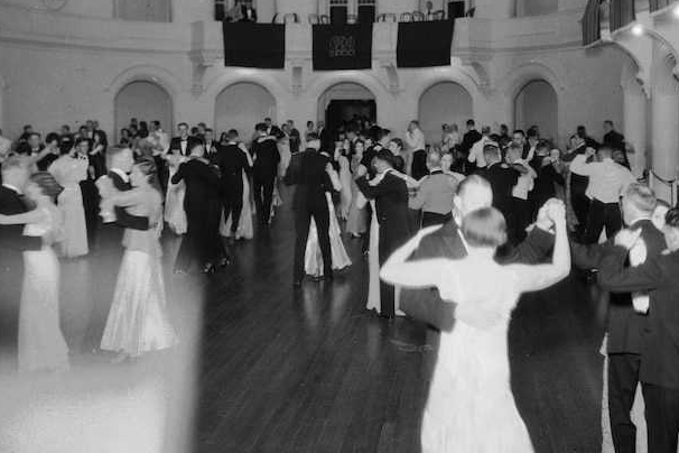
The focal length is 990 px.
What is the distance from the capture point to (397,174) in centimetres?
932

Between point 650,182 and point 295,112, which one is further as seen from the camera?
point 295,112

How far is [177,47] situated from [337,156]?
10.5m

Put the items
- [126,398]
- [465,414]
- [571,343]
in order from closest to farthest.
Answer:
1. [465,414]
2. [126,398]
3. [571,343]

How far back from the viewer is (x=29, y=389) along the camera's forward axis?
693cm

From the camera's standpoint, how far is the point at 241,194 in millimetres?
15016

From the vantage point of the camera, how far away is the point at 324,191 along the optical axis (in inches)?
441

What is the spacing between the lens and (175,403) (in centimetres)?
676

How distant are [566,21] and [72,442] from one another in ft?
69.2

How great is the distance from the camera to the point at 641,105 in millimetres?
19084

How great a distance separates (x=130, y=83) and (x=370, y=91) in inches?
265

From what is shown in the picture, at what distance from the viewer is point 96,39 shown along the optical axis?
84.1 feet

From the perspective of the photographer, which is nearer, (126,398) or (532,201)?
(126,398)

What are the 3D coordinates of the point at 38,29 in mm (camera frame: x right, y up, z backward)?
(-7279, 4751, -24142)

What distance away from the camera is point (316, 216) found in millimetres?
11422

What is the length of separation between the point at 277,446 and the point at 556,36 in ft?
68.4

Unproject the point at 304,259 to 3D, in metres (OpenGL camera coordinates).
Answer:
(-0.41, -0.39, -11.48)

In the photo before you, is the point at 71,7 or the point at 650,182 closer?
the point at 650,182

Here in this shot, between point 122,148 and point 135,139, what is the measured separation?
10398mm

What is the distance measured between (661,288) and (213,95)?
79.9ft

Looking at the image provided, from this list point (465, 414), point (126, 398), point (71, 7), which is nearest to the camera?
point (465, 414)

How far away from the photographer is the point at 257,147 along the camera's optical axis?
1714 cm

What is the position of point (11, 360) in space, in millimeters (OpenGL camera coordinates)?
(-2572, -1051, -7734)
